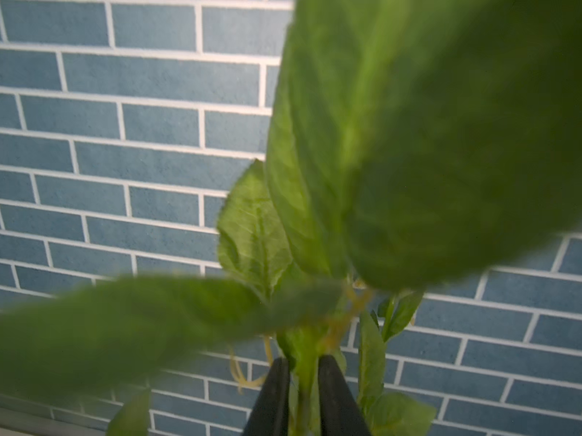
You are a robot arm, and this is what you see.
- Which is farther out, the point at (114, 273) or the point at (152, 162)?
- the point at (114, 273)
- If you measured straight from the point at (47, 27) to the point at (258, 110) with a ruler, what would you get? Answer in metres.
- around 0.230 m
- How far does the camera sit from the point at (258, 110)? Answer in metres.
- around 0.253 m
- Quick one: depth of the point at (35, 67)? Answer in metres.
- around 0.277 m
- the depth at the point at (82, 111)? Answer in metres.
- around 0.280 m
